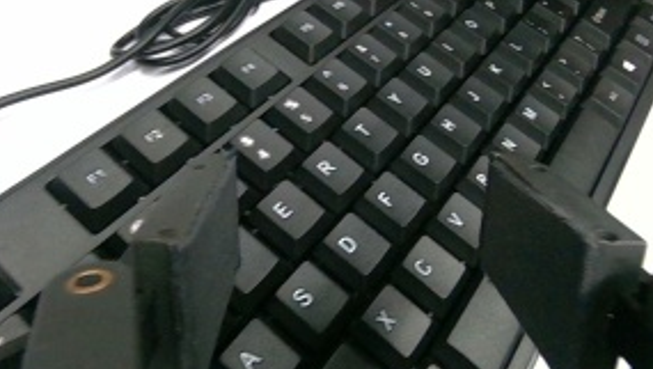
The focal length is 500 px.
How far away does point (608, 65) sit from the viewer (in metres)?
0.198

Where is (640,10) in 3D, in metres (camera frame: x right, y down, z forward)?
(0.146, -0.081, 0.228)

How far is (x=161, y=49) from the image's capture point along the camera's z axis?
0.165 metres

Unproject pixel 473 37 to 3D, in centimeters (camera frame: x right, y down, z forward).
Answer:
(5.6, -5.6, 18.7)

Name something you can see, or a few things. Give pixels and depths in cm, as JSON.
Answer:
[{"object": "letter keys", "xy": [372, 193], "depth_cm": 13.9}]

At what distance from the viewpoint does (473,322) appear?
0.127m

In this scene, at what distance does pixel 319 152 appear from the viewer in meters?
0.142

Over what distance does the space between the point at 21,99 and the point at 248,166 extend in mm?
74

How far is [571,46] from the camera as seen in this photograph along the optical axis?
0.653 feet

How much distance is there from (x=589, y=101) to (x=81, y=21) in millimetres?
190

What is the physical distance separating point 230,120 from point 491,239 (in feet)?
0.267

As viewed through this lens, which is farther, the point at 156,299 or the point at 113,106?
the point at 113,106

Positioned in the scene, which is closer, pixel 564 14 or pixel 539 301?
pixel 539 301

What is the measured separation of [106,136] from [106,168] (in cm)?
1.3

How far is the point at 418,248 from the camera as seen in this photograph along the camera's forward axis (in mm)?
133

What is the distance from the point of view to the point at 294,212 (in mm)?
131

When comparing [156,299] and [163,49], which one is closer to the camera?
[156,299]

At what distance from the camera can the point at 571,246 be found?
73 mm
